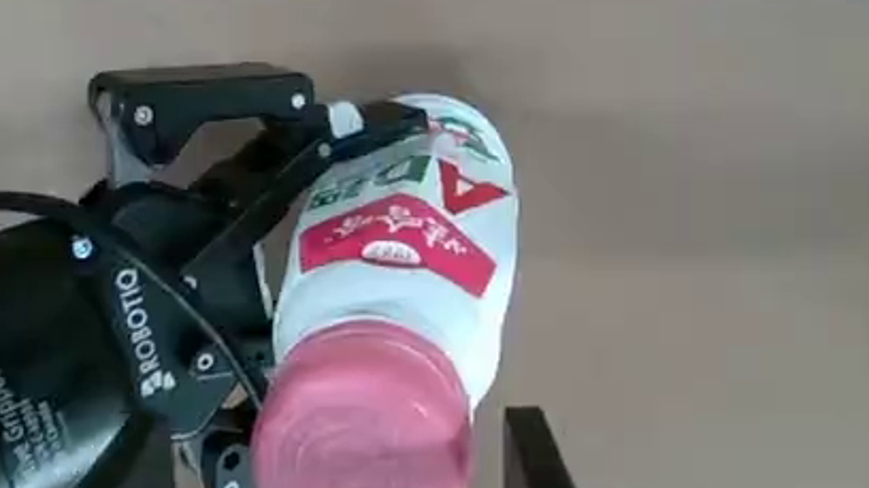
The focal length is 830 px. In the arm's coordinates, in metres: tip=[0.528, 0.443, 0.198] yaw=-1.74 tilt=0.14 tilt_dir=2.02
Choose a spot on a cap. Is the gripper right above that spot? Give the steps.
Cap: at (358, 442)
Going straight down, the gripper lands at: (343, 433)
Error right in the picture ≈ 0.004 m
Error up in the picture ≈ 0.004 m
Picture right, in the arm's axes = (cos(yaw), sin(yaw)) = (cos(-1.74), sin(-1.74)) = (-0.168, -0.986)
Picture up, in the arm's axes = (-sin(yaw), cos(yaw)) = (0.986, -0.168)
Move = error right × picture right + error up × picture up = 0.004 × (-0.168, -0.986) + 0.004 × (0.986, -0.168) = (0.003, -0.005) m
New position = tip + move = (0.528, 0.443) + (0.003, -0.005) = (0.531, 0.438) m
Distance to move = √(0.003² + (-0.005)²) = 0.006 m
Lined up (within 0.02 m)? 0.006 < 0.02, so yes
